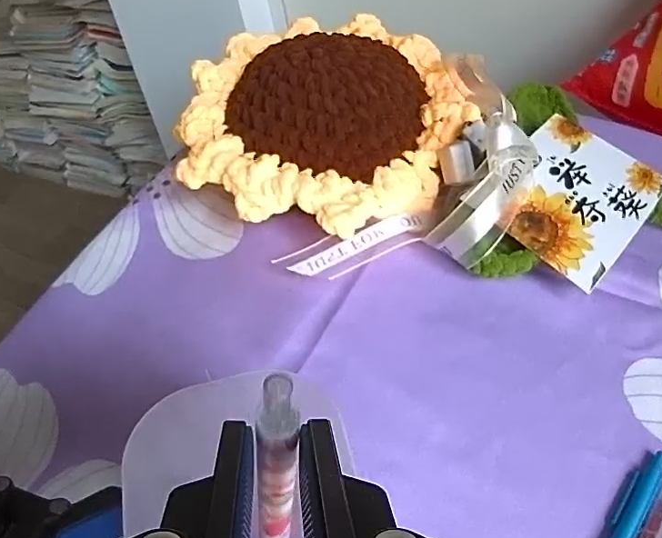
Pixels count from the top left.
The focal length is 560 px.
Prompt: How far into the scene is the spot at pixel (136, 499), counting from the camera? No need to be exact.
Response: Roughly 15 centimeters from the viewpoint.

Prompt: What's the distance to the spot at pixel (424, 241) from the camera position? No need to be exact.
Response: It's 31 centimeters away.

Prompt: Camera-to-spot at pixel (320, 57) range? No need to be exact.
Response: It's roughly 32 centimeters from the lens.

Prompt: How far from the camera would you say the spot at pixel (461, 20) is? No need to be exact.
Response: Looks like 58 centimeters.

Prompt: Which one is more in the foreground, the spot at pixel (203, 497) or the spot at pixel (451, 277)?
Response: The spot at pixel (203, 497) is nearer.

Prompt: Determine the distance from the spot at pixel (451, 277) to the spot at pixel (563, 437). No need to be exact.
Response: Around 11 centimeters.

Prompt: How far into the scene is the spot at pixel (563, 437), counting from the camera? No need to be exact.
Response: Looks like 24 centimeters.

Prompt: Calculate the distance from the spot at pixel (203, 497) to the spot at pixel (424, 241). No need to be exact.
Response: My estimate is 23 centimeters.

